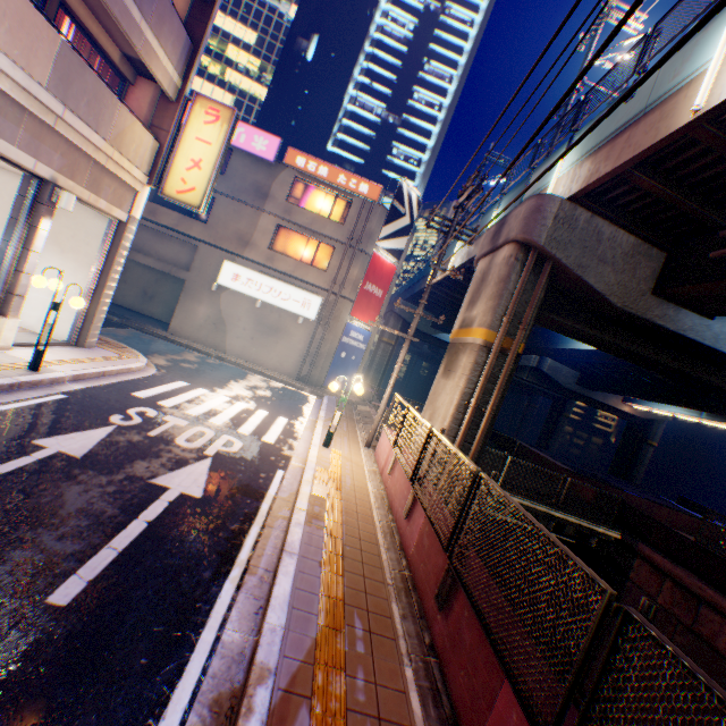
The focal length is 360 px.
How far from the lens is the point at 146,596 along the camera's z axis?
400cm

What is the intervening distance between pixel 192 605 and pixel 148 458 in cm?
362

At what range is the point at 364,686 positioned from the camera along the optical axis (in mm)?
3664

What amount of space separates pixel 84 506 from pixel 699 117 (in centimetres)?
1199

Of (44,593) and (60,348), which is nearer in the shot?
(44,593)

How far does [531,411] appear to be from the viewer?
7431 cm

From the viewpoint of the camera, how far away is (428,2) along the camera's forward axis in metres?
48.2

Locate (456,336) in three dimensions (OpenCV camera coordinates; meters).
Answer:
(3.37, -0.96, 13.06)

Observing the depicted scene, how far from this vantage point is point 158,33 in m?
9.66

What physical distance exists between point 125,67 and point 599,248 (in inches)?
588

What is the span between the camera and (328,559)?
5516 mm

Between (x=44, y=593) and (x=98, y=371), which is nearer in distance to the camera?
(x=44, y=593)

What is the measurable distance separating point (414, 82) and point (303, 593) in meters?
60.4

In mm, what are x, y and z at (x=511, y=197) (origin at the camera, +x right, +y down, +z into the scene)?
(6210, -6923, 15227)

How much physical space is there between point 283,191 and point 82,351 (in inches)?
580

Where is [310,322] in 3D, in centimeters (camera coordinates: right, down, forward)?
(-321, -245, 2211)

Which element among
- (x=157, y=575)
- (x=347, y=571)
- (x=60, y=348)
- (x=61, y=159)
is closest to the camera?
(x=157, y=575)

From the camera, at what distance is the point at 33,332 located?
1131 cm

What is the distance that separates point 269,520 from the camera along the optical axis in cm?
636

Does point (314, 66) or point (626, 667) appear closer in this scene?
point (626, 667)

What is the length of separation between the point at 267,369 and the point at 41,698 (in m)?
19.6

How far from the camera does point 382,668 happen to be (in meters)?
3.96

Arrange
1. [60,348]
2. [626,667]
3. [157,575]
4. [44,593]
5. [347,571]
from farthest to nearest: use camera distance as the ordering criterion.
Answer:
[60,348]
[347,571]
[157,575]
[44,593]
[626,667]
